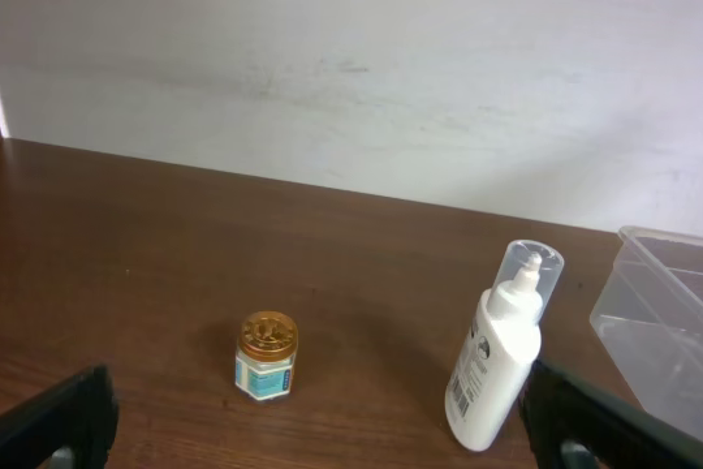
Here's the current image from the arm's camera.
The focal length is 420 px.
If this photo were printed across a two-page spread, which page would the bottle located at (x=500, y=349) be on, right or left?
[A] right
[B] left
A
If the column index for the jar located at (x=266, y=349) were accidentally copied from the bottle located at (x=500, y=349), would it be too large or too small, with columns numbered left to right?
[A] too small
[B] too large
B
